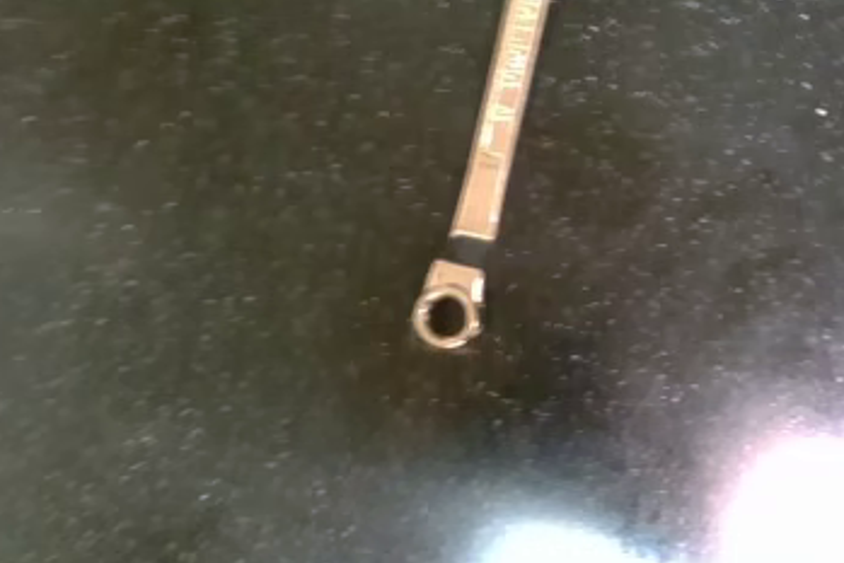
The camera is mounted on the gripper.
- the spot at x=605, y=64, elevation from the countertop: 0 mm.
